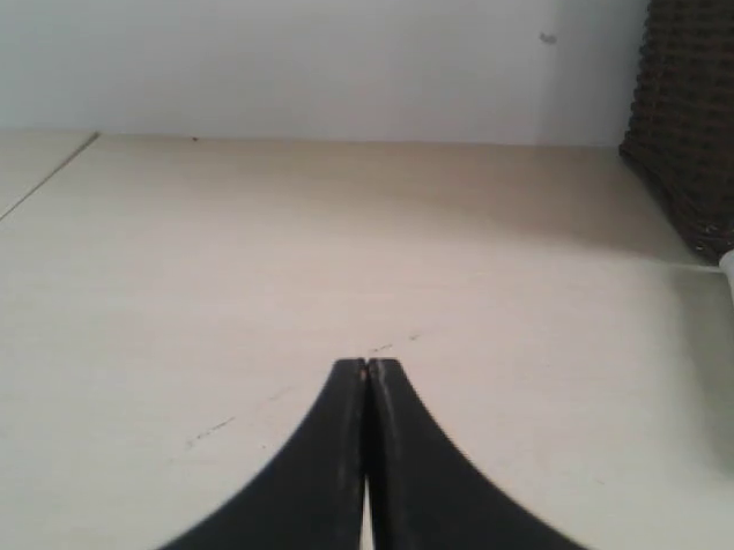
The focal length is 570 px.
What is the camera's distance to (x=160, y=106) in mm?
675

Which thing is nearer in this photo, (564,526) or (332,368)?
(564,526)

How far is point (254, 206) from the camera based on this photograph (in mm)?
554

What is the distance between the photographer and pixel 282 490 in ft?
0.236

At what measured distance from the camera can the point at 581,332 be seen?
403mm

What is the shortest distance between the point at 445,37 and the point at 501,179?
0.167 m

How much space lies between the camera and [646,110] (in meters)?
0.568

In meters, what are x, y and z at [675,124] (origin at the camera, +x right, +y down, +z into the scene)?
(0.277, -0.136, 0.512)

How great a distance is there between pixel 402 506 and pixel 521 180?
0.566m

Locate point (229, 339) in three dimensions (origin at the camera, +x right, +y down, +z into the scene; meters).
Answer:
(-0.095, 0.044, 0.397)

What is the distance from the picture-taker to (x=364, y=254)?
0.483 meters

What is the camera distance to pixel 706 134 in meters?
0.459

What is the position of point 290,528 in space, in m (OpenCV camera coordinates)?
(-0.008, 0.027, 0.063)

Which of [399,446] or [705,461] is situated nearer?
[399,446]

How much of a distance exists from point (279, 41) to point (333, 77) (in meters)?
0.071

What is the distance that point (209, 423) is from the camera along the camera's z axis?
0.339 m

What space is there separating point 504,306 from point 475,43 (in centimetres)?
33.2

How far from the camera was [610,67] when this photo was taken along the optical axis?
2.028 ft

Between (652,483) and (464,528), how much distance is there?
0.292 metres

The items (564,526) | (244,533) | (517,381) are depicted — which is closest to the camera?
(244,533)

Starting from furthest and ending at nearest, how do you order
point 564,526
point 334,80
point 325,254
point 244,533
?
point 334,80 → point 325,254 → point 564,526 → point 244,533

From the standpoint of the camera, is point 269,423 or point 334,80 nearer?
point 269,423

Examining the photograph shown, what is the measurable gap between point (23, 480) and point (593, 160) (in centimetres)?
59.6
